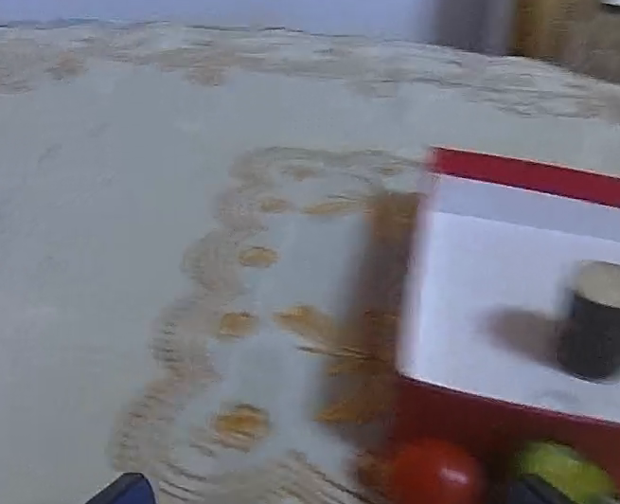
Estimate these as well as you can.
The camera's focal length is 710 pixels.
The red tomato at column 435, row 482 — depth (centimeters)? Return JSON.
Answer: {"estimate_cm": 18.5}
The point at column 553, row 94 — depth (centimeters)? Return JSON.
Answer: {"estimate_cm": 58.5}
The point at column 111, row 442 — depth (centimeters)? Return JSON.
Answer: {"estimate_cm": 21.2}
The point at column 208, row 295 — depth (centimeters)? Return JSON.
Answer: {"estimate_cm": 28.7}
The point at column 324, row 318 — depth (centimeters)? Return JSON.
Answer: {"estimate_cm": 27.5}
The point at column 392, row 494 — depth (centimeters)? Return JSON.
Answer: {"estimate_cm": 19.0}
